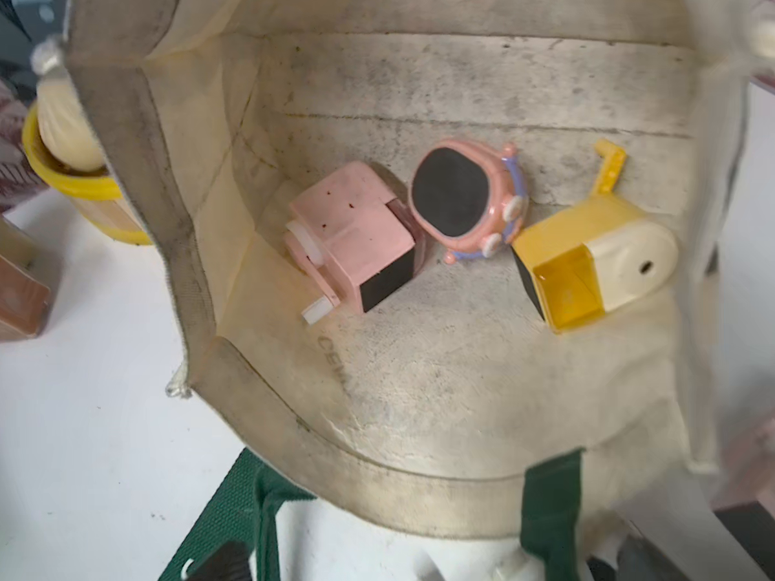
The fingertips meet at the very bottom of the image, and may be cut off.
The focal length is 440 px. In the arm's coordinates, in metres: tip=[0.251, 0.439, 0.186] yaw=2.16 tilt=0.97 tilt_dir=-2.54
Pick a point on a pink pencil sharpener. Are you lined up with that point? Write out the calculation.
Pink pencil sharpener: pixel (355, 242)
Going straight down, the gripper lands at: (443, 572)
Offset right in the picture ≈ -0.055 m
Offset up in the picture ≈ 0.170 m
Picture right, in the arm's axes = (cos(yaw), sin(yaw)) = (cos(2.16), sin(2.16)) = (-0.556, 0.831)
Picture up, in the arm's axes = (-sin(yaw), cos(yaw)) = (-0.831, -0.556)
Move = offset right * picture right + offset up * picture up = -0.055 * (-0.556, 0.831) + 0.170 * (-0.831, -0.556) = (-0.111, -0.140) m
Goal = tip + move = (0.251, 0.439) + (-0.111, -0.140) = (0.140, 0.299) m
Length of the move = sqrt((-0.111)^2 + (-0.140)^2) = 0.179 m
Lined up (within 0.02 m)? 0.179 >= 0.02, so no
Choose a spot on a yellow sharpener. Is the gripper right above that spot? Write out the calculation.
Yellow sharpener: pixel (596, 255)
Going straight down, the gripper lands at: (443, 572)
Offset right in the picture ≈ 0.090 m
Offset up in the picture ≈ 0.150 m
Picture right, in the arm's axes = (cos(yaw), sin(yaw)) = (cos(2.16), sin(2.16)) = (-0.556, 0.831)
Picture up, in the arm's axes = (-sin(yaw), cos(yaw)) = (-0.831, -0.556)
Move = offset right * picture right + offset up * picture up = 0.090 * (-0.556, 0.831) + 0.150 * (-0.831, -0.556) = (-0.175, -0.009) m
Goal = tip + move = (0.251, 0.439) + (-0.175, -0.009) = (0.076, 0.430) m
Length of the move = sqrt((-0.175)^2 + (-0.009)^2) = 0.175 m
Lined up (within 0.02 m)? 0.175 >= 0.02, so no
